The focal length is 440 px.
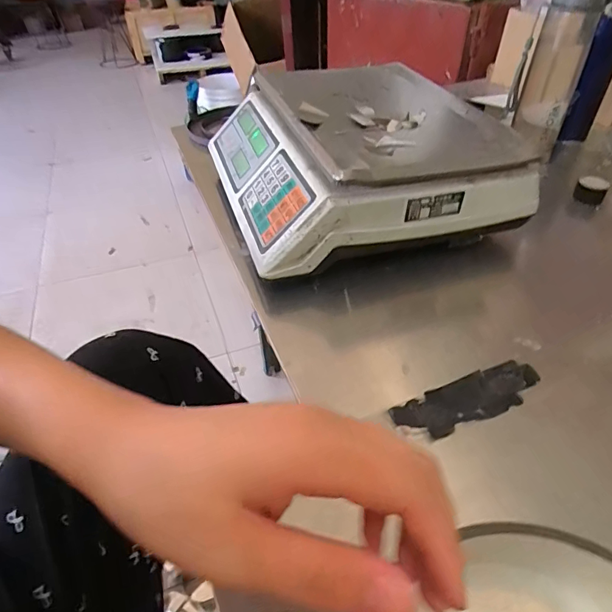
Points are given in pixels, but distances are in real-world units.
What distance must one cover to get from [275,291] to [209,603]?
0.74m

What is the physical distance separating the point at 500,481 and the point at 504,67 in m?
0.99

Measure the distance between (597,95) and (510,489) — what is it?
700mm

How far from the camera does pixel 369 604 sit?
0.13 metres

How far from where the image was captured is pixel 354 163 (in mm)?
421

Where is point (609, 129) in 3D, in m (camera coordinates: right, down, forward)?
(0.556, -0.323, 0.799)

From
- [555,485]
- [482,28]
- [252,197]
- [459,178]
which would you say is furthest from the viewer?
[482,28]

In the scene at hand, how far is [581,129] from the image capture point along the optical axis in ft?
2.38

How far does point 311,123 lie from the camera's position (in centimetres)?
47.4

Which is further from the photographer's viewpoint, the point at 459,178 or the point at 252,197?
the point at 252,197

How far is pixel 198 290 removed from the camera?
1777 mm

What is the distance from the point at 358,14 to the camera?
46.05 inches

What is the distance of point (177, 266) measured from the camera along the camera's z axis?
1714 millimetres

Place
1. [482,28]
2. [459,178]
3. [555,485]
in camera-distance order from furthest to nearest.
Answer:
[482,28] > [459,178] > [555,485]

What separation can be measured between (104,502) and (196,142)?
679mm

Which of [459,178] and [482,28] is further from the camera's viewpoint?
[482,28]

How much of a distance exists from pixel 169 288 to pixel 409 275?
4.693 feet

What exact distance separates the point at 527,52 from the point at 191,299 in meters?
1.45

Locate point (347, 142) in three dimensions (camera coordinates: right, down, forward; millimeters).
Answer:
(42, -169, 451)

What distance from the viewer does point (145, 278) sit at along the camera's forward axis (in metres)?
1.74

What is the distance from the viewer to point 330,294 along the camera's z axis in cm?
48.4

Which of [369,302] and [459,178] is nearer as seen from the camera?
[459,178]

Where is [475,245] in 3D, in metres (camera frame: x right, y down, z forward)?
(0.202, -0.072, 0.519)
